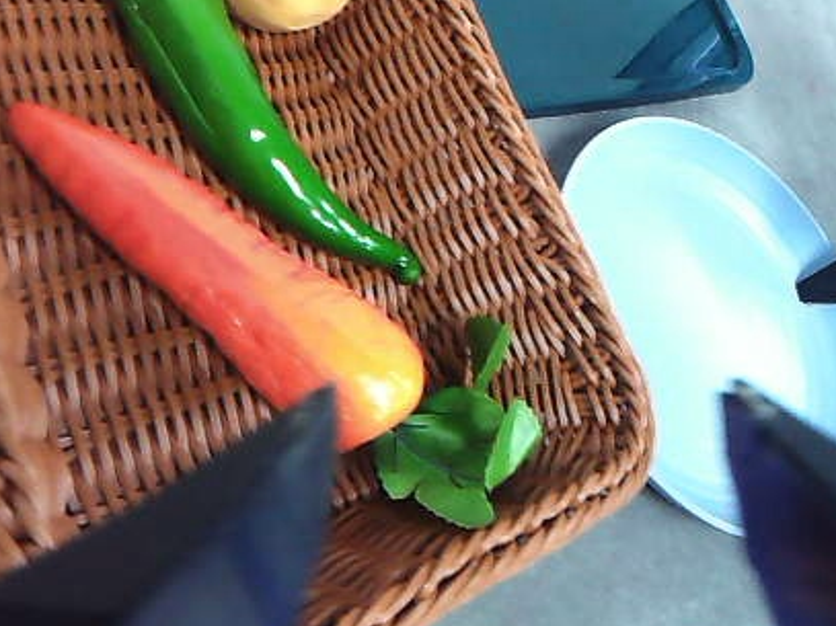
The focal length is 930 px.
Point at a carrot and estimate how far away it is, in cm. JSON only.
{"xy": [296, 331], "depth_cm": 26.3}
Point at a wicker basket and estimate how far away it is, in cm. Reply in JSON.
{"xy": [77, 393], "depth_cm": 25.5}
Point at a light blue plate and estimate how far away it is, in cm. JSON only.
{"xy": [703, 243], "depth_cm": 46.2}
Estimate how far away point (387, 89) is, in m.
0.345
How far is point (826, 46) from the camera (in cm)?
64.4
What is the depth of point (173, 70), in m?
0.293
